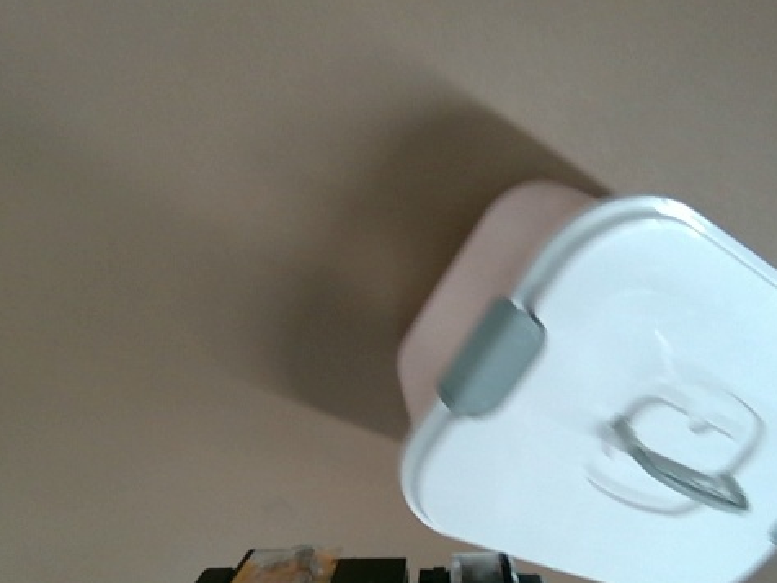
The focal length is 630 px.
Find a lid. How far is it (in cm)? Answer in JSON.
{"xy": [643, 412], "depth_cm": 37.9}
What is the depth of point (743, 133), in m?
0.469
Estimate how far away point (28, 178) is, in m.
0.376
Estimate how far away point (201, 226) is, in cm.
41.4
